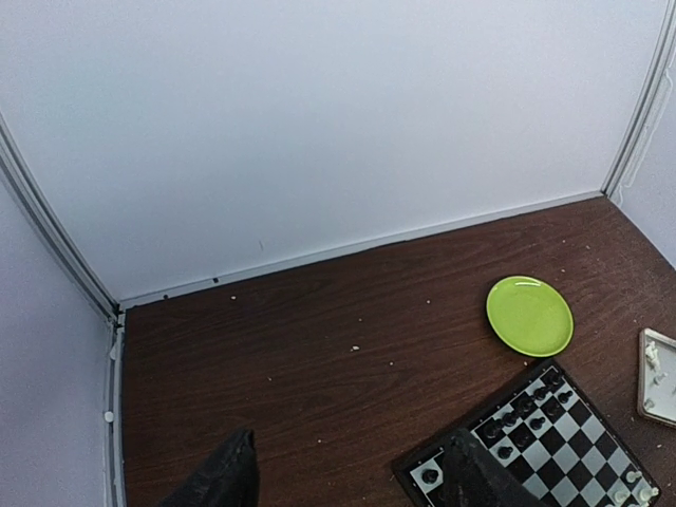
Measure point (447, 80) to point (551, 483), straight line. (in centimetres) Roughly 56.4cm.
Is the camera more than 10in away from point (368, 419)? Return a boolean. True
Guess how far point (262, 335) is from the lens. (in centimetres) Roughly 50.7cm.
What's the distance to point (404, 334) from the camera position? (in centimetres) Roughly 50.4cm.
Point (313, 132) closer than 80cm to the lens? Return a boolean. True
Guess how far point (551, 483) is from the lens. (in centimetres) Roughly 33.0cm.
